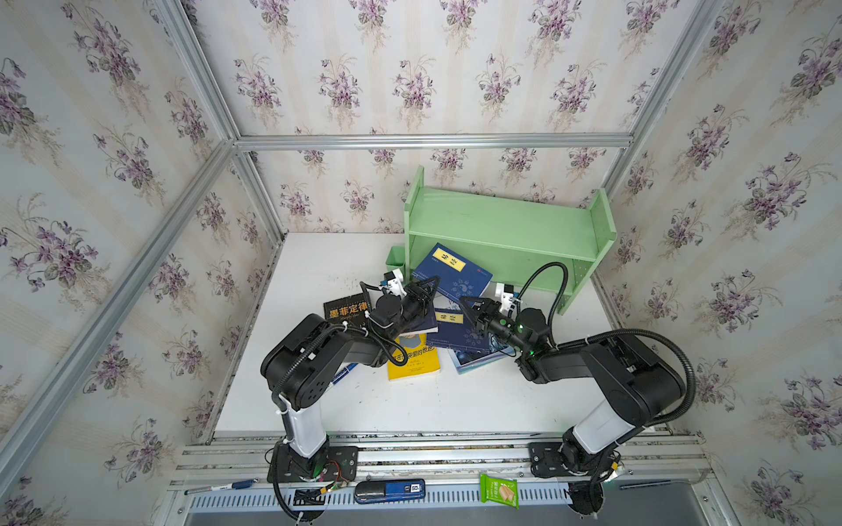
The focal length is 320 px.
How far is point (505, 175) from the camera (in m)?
1.126
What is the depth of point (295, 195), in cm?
117.3
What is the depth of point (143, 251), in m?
0.647
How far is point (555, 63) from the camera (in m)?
0.865
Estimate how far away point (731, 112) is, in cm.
71.5
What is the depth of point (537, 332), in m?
0.682
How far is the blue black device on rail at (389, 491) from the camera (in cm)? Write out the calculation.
Edge pixels: (353, 491), (425, 491)
True size ≈ 15.0 cm
Apparent size = 425 − 353 = 72 px
Depth = focal length × true size / apparent size = 320 × 15.0 / 72 = 66.7 cm
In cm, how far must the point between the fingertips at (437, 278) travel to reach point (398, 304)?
19.1
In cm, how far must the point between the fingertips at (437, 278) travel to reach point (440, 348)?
20.5
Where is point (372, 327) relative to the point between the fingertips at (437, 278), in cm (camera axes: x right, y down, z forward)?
-15.3, 10.3, -14.8
